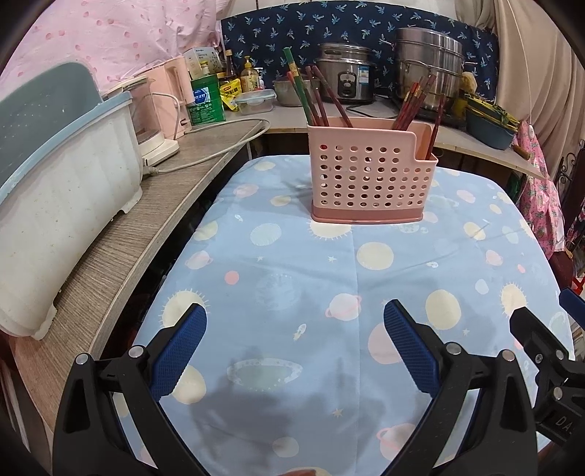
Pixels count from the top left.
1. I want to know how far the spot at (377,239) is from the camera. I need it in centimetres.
30.4cm
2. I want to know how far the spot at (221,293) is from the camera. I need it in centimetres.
26.4cm
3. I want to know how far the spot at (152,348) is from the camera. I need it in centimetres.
6.7cm
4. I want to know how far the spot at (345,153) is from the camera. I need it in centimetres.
26.1cm
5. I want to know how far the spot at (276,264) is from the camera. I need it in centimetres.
28.9cm
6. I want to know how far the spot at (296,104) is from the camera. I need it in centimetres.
75.0cm
